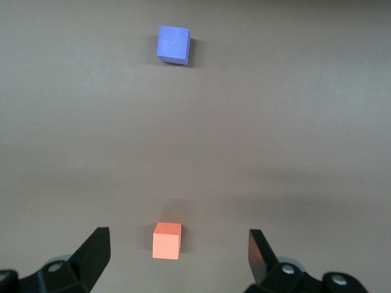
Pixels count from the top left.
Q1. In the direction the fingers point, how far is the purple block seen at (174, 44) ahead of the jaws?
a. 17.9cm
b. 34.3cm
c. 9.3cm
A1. b

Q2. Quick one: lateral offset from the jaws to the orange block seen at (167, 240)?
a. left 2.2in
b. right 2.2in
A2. a

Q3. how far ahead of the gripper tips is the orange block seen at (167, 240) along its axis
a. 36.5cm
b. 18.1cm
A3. a

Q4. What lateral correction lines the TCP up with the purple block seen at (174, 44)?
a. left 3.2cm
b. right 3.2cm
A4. a

